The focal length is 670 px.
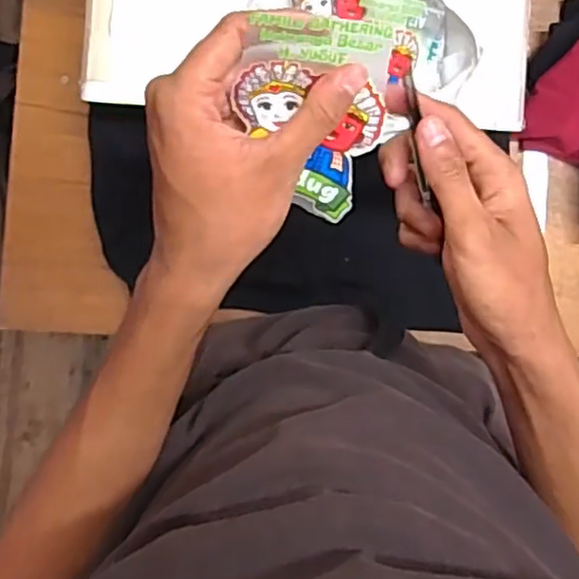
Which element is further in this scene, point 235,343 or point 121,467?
point 235,343

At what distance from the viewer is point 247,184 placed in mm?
316

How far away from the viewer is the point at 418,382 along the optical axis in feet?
1.39

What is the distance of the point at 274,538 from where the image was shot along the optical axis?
292 millimetres

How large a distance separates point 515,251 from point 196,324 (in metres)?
0.16

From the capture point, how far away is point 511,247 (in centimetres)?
32.2

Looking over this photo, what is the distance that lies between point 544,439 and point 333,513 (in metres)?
0.13

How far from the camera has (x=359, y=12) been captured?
1.783 ft

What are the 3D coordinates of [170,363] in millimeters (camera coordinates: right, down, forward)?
(-58, 35, 353)

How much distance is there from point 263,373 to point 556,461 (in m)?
0.18

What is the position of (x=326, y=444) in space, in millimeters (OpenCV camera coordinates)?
(19, 74, 338)

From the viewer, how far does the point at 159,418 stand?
369 millimetres

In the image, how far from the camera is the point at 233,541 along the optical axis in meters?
0.29

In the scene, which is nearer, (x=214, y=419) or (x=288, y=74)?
(x=288, y=74)

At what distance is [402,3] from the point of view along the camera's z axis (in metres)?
0.54

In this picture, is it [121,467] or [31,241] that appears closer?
[121,467]

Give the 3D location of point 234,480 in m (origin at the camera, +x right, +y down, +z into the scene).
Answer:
(-0.024, 0.086, 0.328)

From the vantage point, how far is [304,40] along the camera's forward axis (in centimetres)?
30.7

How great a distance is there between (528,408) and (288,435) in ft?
0.42

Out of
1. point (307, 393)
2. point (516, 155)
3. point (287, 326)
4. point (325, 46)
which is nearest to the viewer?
point (325, 46)

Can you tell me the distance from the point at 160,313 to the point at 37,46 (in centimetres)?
54.4

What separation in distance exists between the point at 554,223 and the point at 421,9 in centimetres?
34.0

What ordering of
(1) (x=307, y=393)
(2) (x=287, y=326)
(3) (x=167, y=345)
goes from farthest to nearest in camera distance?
(2) (x=287, y=326)
(1) (x=307, y=393)
(3) (x=167, y=345)
